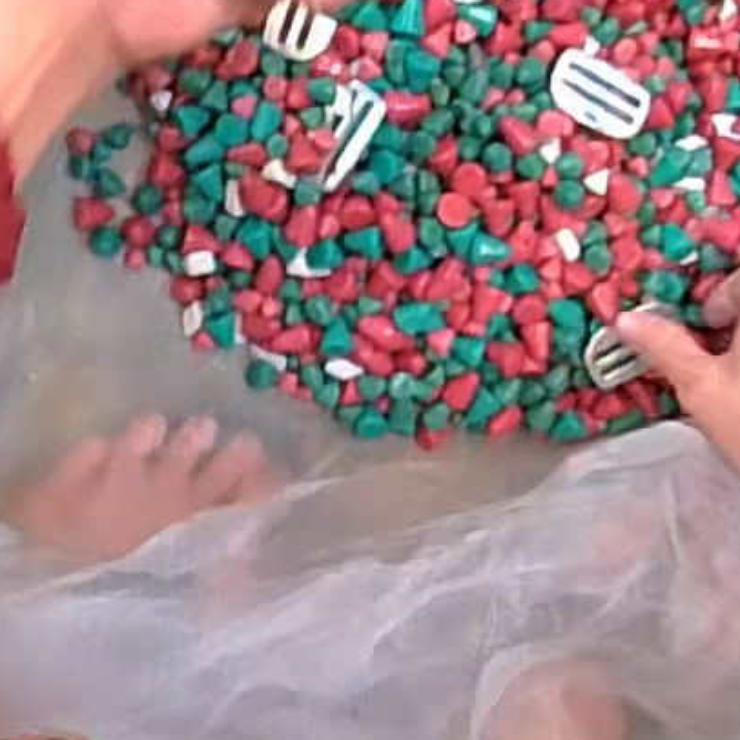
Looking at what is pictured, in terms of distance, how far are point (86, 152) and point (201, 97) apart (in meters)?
0.057

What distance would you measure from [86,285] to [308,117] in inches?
4.74

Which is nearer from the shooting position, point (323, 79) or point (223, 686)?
point (223, 686)

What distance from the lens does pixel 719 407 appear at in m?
0.425

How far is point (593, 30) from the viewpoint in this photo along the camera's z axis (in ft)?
1.522

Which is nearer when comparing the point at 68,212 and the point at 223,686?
the point at 223,686

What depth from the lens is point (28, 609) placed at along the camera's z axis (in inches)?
13.85

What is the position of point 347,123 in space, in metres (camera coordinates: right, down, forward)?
(-0.009, -0.103, 0.451)

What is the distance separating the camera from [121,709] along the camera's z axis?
14.04 inches

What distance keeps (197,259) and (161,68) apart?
3.20 inches

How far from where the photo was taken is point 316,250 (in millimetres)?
464

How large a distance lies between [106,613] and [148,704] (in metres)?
0.030

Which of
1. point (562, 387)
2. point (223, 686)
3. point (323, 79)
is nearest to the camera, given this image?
point (223, 686)

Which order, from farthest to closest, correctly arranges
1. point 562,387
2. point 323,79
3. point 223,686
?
point 562,387 > point 323,79 > point 223,686

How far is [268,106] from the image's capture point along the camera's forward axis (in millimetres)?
444

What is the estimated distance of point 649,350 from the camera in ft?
1.525

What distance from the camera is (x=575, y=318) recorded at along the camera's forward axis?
49.1 centimetres

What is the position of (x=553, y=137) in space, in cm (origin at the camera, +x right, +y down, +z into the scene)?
(7.7, -9.9, 46.1)

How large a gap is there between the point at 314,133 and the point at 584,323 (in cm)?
14.5

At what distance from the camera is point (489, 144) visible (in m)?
0.458

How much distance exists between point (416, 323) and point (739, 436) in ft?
0.450

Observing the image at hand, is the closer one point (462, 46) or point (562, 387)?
point (462, 46)

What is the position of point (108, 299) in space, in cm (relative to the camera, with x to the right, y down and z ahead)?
(-11.3, -3.1, 47.5)
